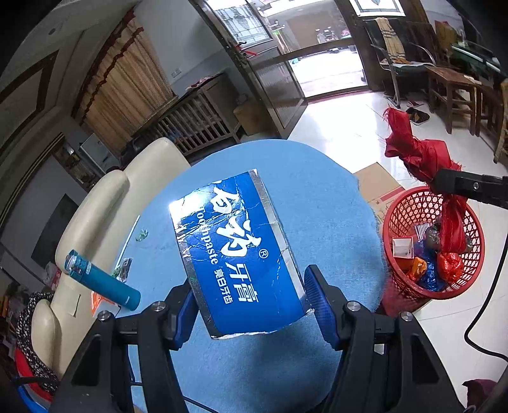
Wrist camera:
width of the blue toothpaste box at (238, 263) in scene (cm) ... 5.1
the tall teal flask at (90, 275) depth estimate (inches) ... 12.9
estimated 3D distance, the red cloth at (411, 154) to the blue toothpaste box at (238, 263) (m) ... 0.147
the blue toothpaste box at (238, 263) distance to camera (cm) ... 9.0
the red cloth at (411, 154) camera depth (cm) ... 10.6
